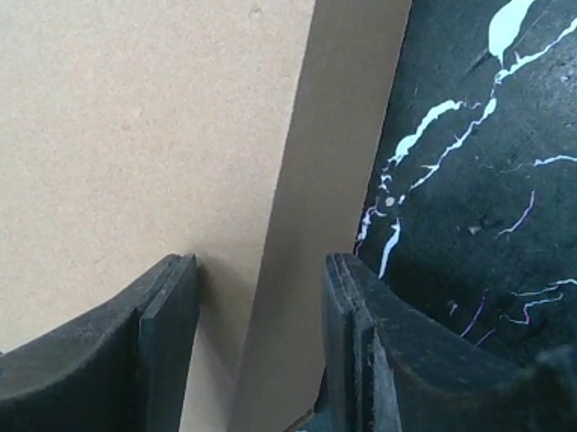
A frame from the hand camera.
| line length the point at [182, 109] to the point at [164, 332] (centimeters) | 6.5 |
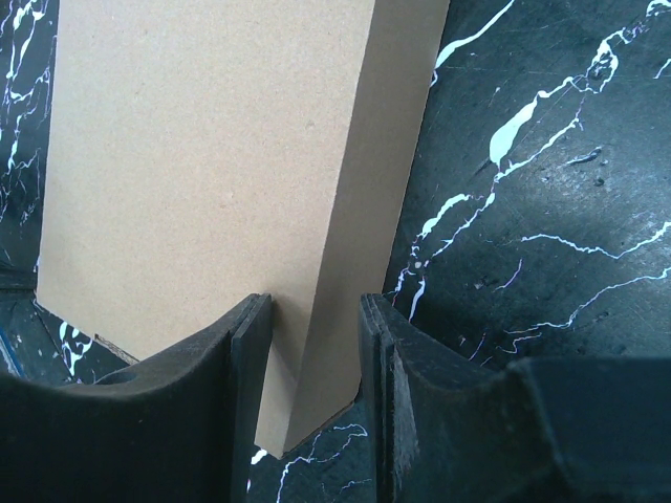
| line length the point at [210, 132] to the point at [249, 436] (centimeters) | 11.1 |
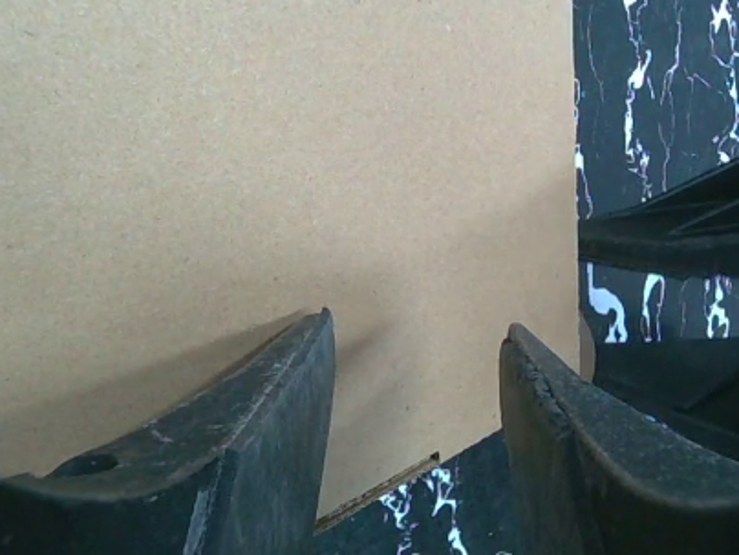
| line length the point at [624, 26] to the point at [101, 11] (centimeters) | 25.3 |
